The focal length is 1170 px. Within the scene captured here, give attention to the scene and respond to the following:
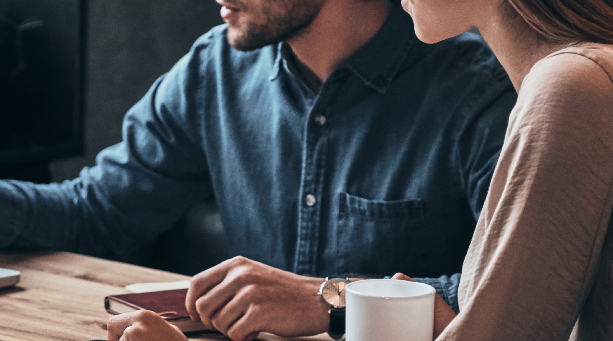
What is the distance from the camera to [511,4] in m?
1.27

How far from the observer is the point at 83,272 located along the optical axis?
6.13 ft

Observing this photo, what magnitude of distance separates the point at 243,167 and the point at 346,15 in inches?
12.8

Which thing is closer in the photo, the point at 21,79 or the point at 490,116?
the point at 490,116

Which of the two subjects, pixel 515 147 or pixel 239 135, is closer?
pixel 515 147

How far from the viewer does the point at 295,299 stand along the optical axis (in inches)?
61.1

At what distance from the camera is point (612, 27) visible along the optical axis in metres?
1.21

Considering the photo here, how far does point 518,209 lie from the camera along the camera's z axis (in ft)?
3.63

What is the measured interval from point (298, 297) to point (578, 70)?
0.56 metres

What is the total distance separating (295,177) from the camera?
204 centimetres

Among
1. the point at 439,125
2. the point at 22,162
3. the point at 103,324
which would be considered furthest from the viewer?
the point at 22,162

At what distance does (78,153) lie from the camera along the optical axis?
2948 millimetres

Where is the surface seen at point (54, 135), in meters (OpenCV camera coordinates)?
(-0.64, -0.09, 2.93)

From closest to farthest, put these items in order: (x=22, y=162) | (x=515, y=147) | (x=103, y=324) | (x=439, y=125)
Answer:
(x=515, y=147) < (x=103, y=324) < (x=439, y=125) < (x=22, y=162)

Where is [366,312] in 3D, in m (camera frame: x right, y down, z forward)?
(0.07, 0.16, 1.33)

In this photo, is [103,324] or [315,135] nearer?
[103,324]

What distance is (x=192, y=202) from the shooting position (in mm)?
2256

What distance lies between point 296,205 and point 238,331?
54cm

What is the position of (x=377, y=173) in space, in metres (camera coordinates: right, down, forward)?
(0.12, 0.01, 1.94)

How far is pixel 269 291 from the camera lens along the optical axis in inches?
60.8

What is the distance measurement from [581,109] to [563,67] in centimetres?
5

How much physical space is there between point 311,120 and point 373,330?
72 cm

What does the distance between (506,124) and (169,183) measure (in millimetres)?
659
